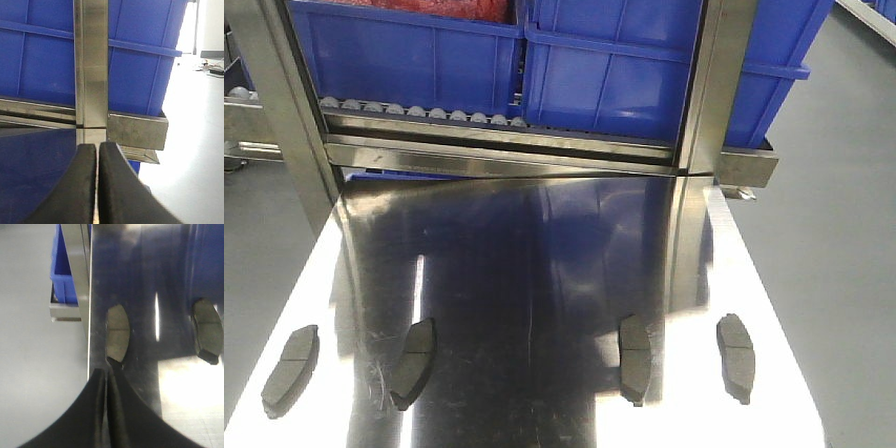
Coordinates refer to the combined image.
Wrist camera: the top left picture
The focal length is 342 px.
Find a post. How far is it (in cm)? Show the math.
Position in the image: (91, 24)
Edge pixels: (74, 37), (107, 37)
Size in pixels = 107 − 74 = 33 px
True size ≈ 6.1 cm
Distance from the camera = focal length × true size ÷ size in pixels = 342 × 6.1 ÷ 33 = 63.2 cm
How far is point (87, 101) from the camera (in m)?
0.65
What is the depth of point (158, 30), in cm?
70.8
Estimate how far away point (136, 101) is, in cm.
75.0
